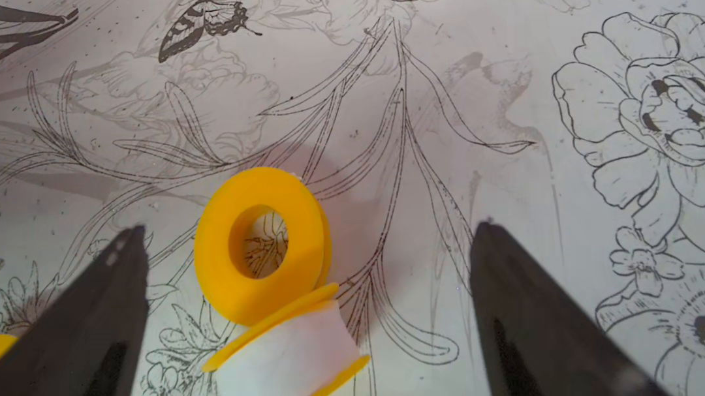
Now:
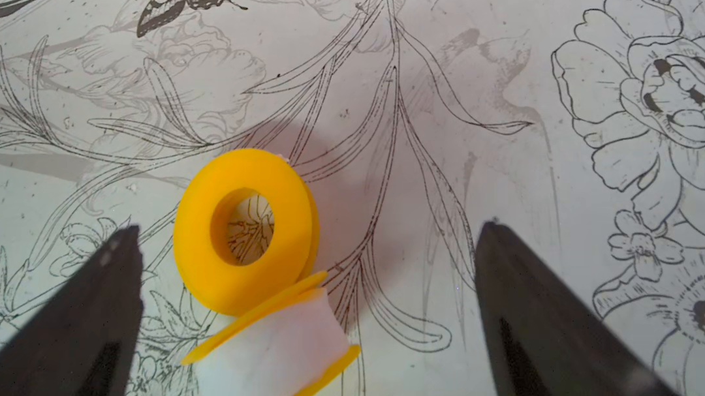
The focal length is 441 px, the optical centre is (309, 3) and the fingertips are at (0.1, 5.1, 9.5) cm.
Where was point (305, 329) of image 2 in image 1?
[318, 336]
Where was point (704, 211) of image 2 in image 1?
[703, 228]
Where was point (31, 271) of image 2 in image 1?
[60, 284]
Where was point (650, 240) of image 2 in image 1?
[651, 256]
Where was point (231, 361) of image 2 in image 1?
[248, 364]
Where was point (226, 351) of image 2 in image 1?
[244, 355]
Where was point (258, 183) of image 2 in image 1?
[272, 200]
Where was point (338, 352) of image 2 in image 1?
[349, 359]
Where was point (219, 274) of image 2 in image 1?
[236, 287]
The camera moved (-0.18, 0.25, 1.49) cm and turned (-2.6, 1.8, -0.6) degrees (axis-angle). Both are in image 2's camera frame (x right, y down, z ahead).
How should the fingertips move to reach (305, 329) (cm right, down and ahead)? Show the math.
In image 1: (318, 336)
Lens distortion: small
With the camera's turn undone = (318, 336) rotated by (2.6, -1.8, 0.6) degrees = (301, 306)
Shift in y = 306 - 329 = -23 px
Pixels from centre = 306 - 3 = 303 px
Depth = (focal length × move down - pixels from centre × move ahead) / shift = (441 × 0.25 - 303 × 1.49) / (-23) = (110.25 - 451.47) / (-23) = -341.22 / (-23) = 14.8 cm
Right of the camera ≈ -0.1 cm
Down from the camera ≈ 10.2 cm
From the fingertips = (right, down, depth) - fingertips = (-0.1, 10.2, 14.8) - (0.1, 5.1, 9.5) = (-0.2, 5.1, 5.3) cm
Would closing now pinch that exact spot? no
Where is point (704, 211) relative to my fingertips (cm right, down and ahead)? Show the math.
In image 1: (703, 228)
Lens distortion: small
With the camera's turn undone = (703, 228) rotated by (2.6, -1.8, 0.6) degrees = (669, 202)
Shift in x = 669 - 704 = -35 px
Pixels from centre = 669 - 309 = 360 px
Depth = (focal length × move right - pixels from centre × move ahead) / shift = (441 × (-0.18) - 360 × 1.49) / (-35) = (-79.38 - 536.4) / (-35) = -615.78 / (-35) = 17.6 cm
Right of the camera ≈ 15.8 cm
Down from the camera ≈ 7.8 cm
From the fingertips = (right, down, depth) - fingertips = (15.8, 7.8, 17.6) - (0.1, 5.1, 9.5) = (15.7, 2.7, 8.1) cm
Would closing now pinch that exact spot? no
